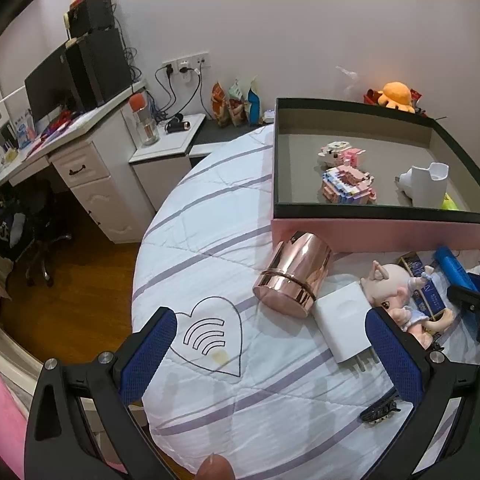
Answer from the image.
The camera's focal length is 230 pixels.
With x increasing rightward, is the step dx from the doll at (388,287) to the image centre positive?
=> no
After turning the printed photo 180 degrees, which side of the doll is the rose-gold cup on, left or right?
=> right
